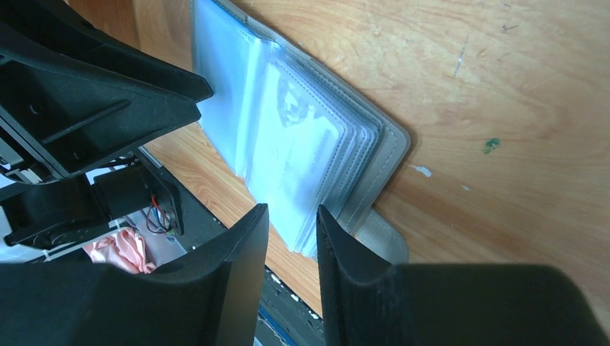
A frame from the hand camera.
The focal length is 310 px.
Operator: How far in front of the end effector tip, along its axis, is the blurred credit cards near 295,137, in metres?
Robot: about 0.023 m
